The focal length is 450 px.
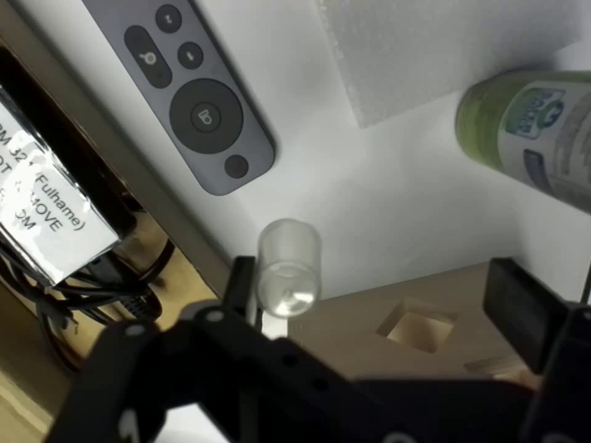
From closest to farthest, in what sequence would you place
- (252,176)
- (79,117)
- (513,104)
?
(513,104) → (79,117) → (252,176)

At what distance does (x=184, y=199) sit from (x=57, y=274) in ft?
0.25

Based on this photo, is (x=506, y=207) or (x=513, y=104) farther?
(x=506, y=207)

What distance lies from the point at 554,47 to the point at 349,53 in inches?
4.09

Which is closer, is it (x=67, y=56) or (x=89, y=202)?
(x=89, y=202)

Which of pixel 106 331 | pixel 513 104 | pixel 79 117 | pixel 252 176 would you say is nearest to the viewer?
pixel 106 331

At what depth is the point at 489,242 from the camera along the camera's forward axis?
27.1 centimetres

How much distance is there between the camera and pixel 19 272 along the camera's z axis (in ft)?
0.74

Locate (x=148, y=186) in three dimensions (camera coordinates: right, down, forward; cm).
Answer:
(-7.8, -1.8, 23.7)

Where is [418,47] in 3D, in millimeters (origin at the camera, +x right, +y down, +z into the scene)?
(62, -88, 230)

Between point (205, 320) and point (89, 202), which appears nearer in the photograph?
point (205, 320)

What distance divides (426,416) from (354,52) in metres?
0.19

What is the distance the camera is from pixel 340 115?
24.4cm

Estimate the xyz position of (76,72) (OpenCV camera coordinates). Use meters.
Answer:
(-0.114, -0.077, 0.232)

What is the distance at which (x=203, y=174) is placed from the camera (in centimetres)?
24.7

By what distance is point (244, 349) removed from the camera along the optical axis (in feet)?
0.32

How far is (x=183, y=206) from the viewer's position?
257 mm

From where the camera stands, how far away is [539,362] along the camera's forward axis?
13.1 centimetres

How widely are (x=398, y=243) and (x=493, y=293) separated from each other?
113mm

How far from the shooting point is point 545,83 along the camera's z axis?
18.0 centimetres

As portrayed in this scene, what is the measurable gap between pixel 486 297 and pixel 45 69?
0.715 ft

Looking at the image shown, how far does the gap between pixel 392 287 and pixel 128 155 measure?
0.17 meters

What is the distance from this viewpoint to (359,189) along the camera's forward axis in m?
0.26
